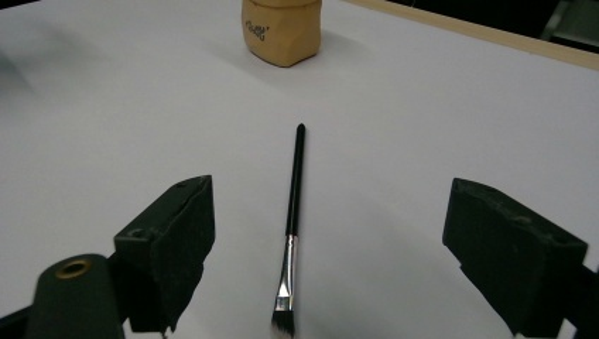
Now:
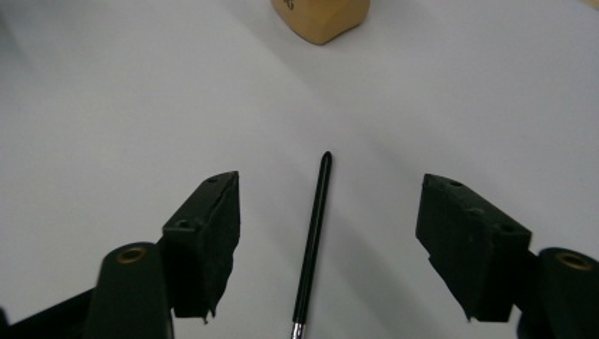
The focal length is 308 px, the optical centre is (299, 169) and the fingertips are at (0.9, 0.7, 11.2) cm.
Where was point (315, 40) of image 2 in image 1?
[283, 63]
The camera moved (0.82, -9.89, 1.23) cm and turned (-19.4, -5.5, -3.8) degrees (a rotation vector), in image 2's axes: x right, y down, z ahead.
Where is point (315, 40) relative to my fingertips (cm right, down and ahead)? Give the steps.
Match in image 1: (283, 63)
Lens distortion: small
Without the rotation = (283, 63) rotated by (19.4, 5.5, 3.8) degrees = (325, -75)
Shift in y = -75 - 40 = -115 px
Pixels from centre = -75 - 169 = -244 px
Depth = (focal length * move down - pixels from centre * move ahead) / shift = (308 * (-9.89) - (-244) * 1.23) / (-115) = (-3046.12 - (-300.12)) / (-115) = -2746 / (-115) = 23.9 cm
Right of the camera = (x - centre x) * depth / focal length = (315 - 299) * 23.9 / 308 = 1.2 cm
Down from the camera = (y - centre y) * depth / focal length = (40 - 169) * 23.9 / 308 = -10.0 cm
From the fingertips = (right, down, depth) - fingertips = (1.2, -10.0, 23.9) - (0.9, 0.7, 11.2) = (0.3, -10.7, 12.7) cm
Would closing now pinch that exact spot? no
